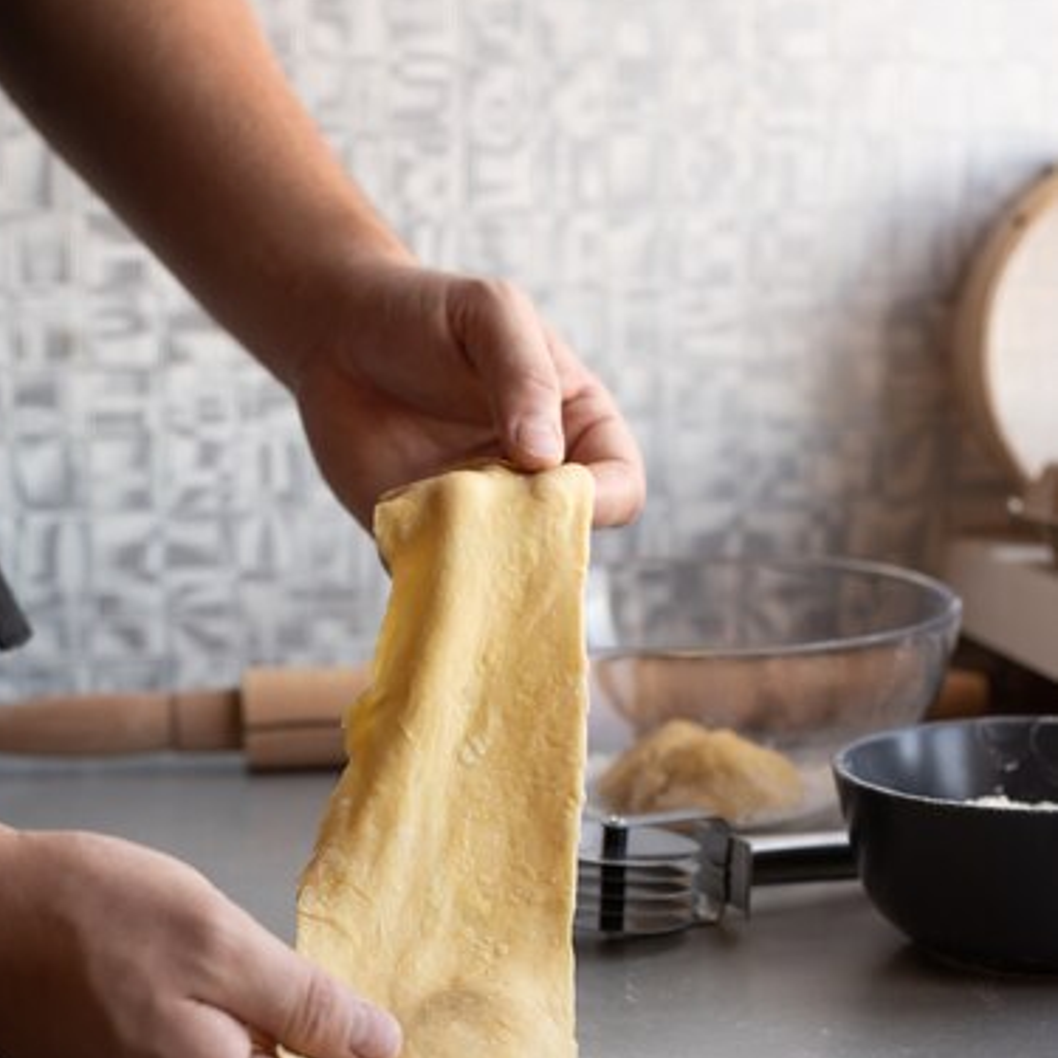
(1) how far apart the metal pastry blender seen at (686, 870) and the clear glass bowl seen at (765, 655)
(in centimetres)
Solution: roughly 15.6 centimetres
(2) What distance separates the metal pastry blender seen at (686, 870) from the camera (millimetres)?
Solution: It's about 1330 millimetres away.
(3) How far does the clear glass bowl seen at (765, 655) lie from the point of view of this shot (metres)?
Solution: About 1.448 metres.
